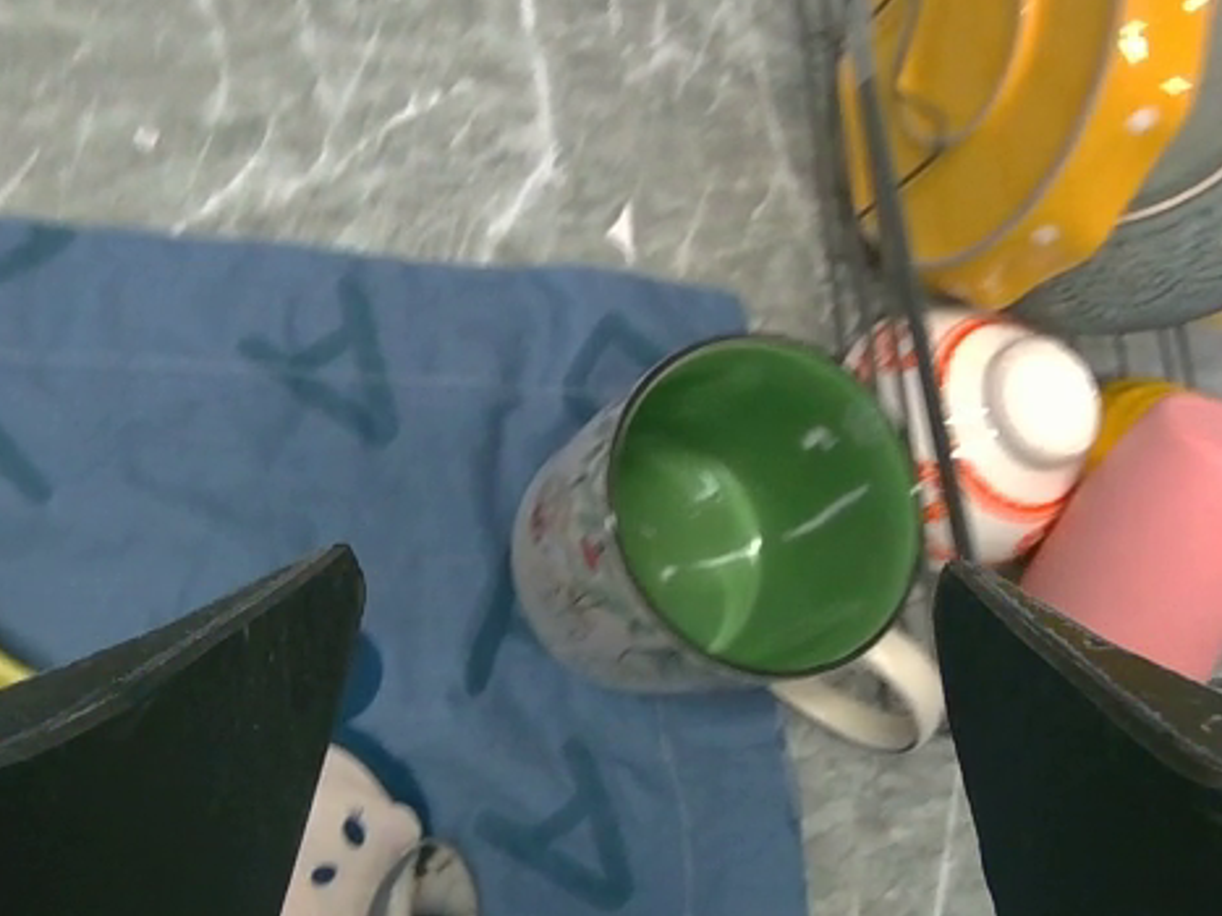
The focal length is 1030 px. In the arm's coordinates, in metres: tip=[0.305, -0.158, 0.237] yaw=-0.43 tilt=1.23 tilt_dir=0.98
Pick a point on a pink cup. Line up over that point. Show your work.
Pink cup: at (1163, 553)
Going straight down, the gripper lands at: (390, 690)
Offset right in the picture ≈ 0.238 m
Offset up in the picture ≈ 0.051 m
Picture right, in the arm's axes = (cos(yaw), sin(yaw)) = (cos(-0.43), sin(-0.43)) = (0.909, -0.417)
Picture up, in the arm's axes = (-sin(yaw), cos(yaw)) = (0.417, 0.909)
Move = offset right × picture right + offset up × picture up = 0.238 × (0.909, -0.417) + 0.051 × (0.417, 0.909) = (0.238, -0.053) m
Goal = tip + move = (0.305, -0.158) + (0.238, -0.053) = (0.543, -0.211) m
Length of the move = √(0.238² + (-0.053)²) = 0.244 m
Already lined up (within 0.02 m)? 0.244 ≥ 0.02, so no
